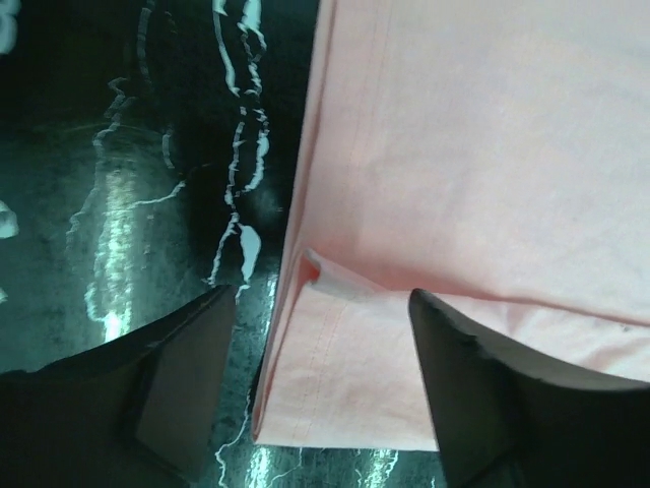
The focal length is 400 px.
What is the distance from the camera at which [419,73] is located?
18.1cm

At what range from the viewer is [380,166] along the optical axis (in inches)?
7.43

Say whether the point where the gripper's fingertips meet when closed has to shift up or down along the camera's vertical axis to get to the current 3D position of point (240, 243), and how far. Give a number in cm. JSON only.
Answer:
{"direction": "up", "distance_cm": 2.1}

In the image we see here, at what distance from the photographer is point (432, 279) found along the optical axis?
214 millimetres

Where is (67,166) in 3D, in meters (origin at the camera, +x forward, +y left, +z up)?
(0.156, 0.103, 0.033)

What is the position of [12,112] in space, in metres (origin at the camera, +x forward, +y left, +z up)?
(0.147, 0.118, 0.051)

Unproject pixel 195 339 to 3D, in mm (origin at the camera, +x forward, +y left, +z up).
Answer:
(101, 34, -23)

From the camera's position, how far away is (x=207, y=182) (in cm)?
17.2

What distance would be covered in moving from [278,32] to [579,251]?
20.7 cm

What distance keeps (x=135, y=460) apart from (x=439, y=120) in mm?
179

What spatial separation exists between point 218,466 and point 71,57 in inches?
8.09

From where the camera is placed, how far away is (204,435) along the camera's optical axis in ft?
0.365

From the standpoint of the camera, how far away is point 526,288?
0.232m

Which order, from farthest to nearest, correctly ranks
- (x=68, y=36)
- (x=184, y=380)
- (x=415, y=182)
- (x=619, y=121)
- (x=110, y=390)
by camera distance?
(x=619, y=121)
(x=415, y=182)
(x=68, y=36)
(x=184, y=380)
(x=110, y=390)

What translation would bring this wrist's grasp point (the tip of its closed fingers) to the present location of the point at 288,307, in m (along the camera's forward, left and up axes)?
(0.047, 0.017, -0.010)

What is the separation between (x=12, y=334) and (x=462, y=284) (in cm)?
21.8

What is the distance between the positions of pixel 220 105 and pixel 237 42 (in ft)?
0.084

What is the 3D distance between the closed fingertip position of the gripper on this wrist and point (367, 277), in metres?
0.059

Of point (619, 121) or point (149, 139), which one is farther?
point (619, 121)

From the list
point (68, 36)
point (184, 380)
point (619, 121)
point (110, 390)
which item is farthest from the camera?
point (619, 121)

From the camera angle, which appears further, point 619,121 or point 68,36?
point 619,121

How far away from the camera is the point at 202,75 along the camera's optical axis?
0.524ft

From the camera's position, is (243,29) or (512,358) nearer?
(512,358)

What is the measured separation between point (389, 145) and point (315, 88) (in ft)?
0.142

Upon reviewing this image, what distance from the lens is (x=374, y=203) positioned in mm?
193

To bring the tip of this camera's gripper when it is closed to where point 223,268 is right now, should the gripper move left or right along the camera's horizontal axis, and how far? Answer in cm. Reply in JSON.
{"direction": "left", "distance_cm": 4.6}

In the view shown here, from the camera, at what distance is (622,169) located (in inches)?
8.89
